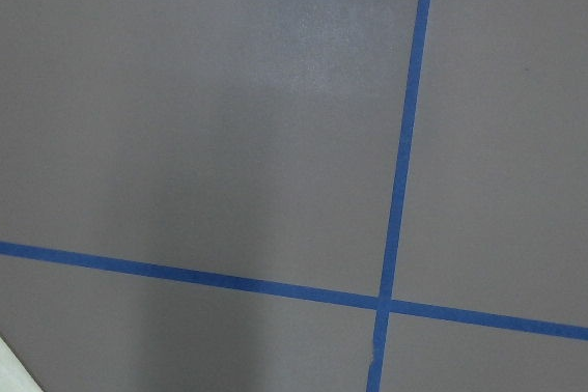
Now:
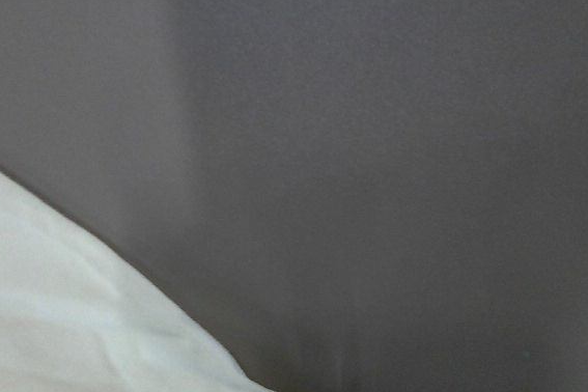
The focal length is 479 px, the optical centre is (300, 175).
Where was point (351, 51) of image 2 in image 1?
[164, 338]
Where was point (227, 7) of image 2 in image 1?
[121, 306]
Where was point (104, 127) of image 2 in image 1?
[52, 339]
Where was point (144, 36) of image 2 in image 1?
[83, 307]
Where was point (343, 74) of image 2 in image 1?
[158, 346]
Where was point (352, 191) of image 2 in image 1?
out of view
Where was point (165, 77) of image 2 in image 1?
[86, 326]
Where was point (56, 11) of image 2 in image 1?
[49, 285]
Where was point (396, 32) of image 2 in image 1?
[183, 336]
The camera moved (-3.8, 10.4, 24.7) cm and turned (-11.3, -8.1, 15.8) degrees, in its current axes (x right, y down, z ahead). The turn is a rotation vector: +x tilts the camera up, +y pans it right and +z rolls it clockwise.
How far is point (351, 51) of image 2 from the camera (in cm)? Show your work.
Match in image 1: (164, 338)
Lens distortion: small
Without the rotation = (164, 338) rotated by (11.3, 8.1, -15.8) degrees = (272, 256)
Disparity in y = 256 - 51 = 205 px
Pixels from centre = 256 - 175 = 81 px
Depth = (focal length * move down - pixels from centre * move ahead) / disparity = (479 * 10.4 - 81 * 24.7) / 205 = (4981.6 - 2000.7) / 205 = 2980.9 / 205 = 14.5 cm
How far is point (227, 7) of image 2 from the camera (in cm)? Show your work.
Match in image 1: (121, 306)
Lens distortion: small
Without the rotation = (121, 306) rotated by (11.3, 8.1, -15.8) degrees = (226, 238)
Disparity in y = 238 - 7 = 231 px
Pixels from centre = 238 - 175 = 63 px
Depth = (focal length * move down - pixels from centre * move ahead) / disparity = (479 * 10.4 - 63 * 24.7) / 231 = (4981.6 - 1556.1) / 231 = 3425.5 / 231 = 14.8 cm
